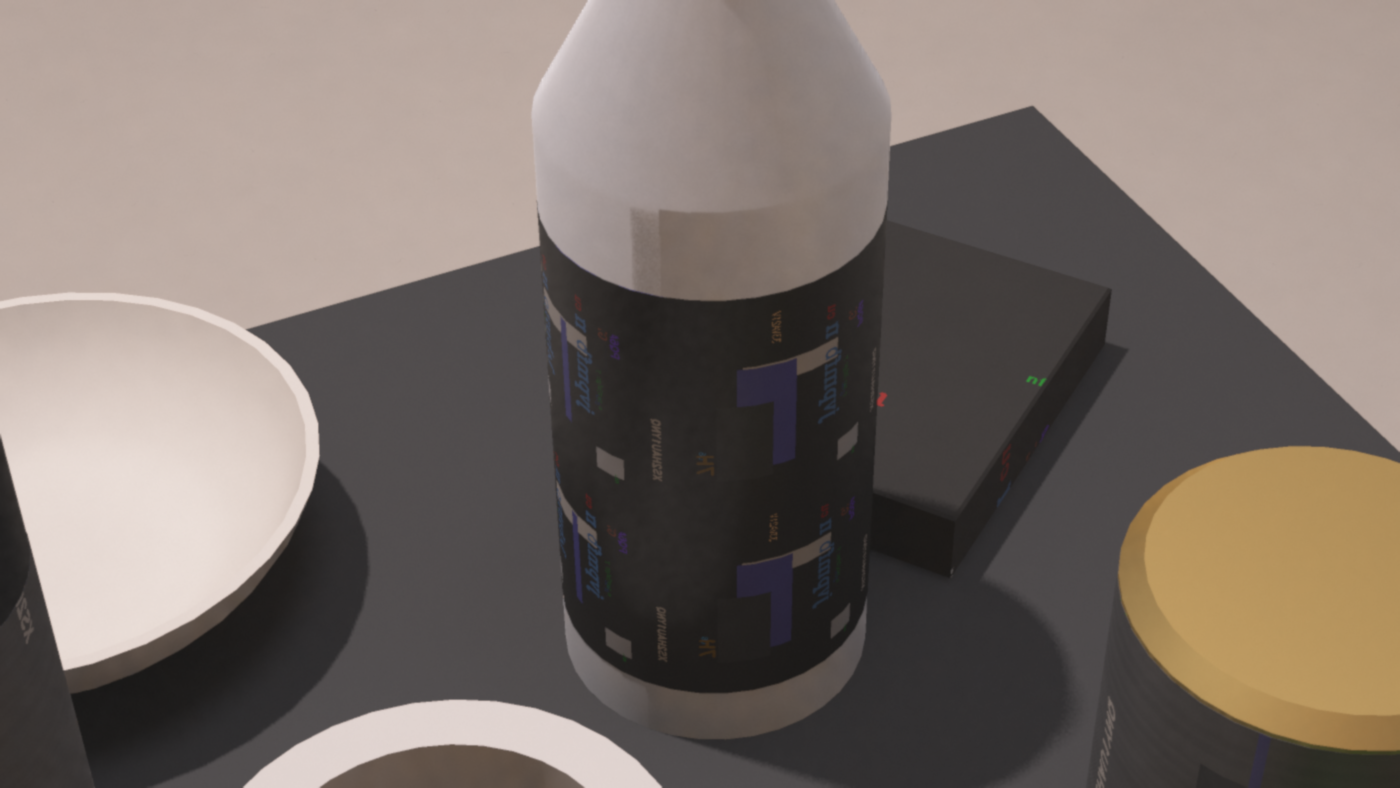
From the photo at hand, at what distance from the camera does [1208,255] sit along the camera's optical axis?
5.787 feet

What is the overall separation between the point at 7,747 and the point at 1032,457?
0.282 meters

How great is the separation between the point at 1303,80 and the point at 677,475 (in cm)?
157.2

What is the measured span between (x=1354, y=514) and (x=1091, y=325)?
0.640 feet

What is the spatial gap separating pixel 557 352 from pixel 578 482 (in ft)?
0.103

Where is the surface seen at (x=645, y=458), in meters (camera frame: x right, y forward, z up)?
(-0.011, 0.478, -0.013)

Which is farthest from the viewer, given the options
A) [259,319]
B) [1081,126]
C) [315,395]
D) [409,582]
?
[1081,126]

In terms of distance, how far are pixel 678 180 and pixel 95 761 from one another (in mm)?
199

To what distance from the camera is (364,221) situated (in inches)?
71.13

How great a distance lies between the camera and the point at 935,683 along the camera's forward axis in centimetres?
54.1

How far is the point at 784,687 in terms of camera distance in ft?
1.714

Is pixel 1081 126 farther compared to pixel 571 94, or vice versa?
pixel 1081 126

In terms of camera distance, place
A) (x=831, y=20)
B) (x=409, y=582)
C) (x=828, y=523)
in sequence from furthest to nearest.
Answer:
1. (x=409, y=582)
2. (x=828, y=523)
3. (x=831, y=20)

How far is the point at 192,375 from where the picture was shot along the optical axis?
0.593 meters

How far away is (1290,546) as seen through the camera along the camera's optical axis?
41.6 centimetres

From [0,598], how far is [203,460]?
0.634 ft

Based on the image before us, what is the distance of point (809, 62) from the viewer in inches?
17.18

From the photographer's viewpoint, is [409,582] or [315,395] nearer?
[409,582]

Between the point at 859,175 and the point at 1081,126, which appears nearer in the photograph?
the point at 859,175

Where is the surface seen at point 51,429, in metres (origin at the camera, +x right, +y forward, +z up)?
(-0.163, 0.597, -0.009)

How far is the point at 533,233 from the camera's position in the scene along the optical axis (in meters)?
1.793

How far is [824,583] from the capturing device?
20.06 inches

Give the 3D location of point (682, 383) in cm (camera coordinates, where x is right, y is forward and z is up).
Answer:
(-0.3, 46.2, 0.2)
